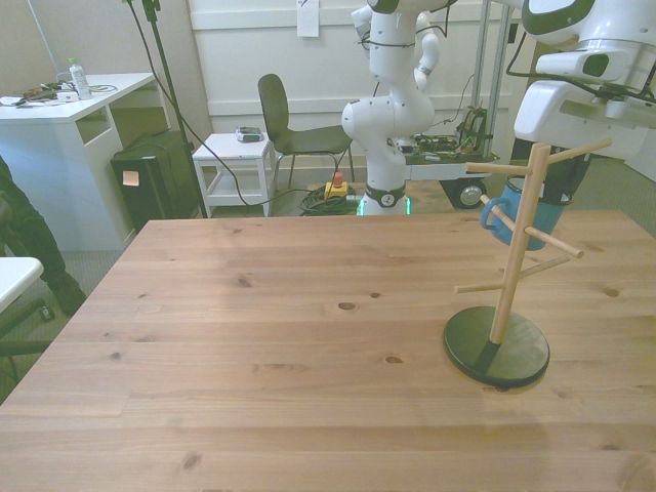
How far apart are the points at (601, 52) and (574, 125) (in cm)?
8.2
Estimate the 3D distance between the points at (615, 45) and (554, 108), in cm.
9.1
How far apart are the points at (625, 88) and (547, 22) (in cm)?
13.1
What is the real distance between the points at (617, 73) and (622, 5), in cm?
7.3
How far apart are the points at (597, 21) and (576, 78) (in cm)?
8.3
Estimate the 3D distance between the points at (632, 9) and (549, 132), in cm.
15.1
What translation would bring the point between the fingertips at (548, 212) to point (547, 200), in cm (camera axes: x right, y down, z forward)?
-0.8, -1.6, -1.1
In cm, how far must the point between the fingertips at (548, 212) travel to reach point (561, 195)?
3.1
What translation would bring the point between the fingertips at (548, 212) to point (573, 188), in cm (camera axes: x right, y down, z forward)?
2.3, -3.2, -2.0
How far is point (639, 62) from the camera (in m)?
0.463
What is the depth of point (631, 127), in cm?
53.2
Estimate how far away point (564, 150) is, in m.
0.525
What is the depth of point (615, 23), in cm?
46.3
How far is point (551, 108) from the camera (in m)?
0.480
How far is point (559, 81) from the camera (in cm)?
46.6
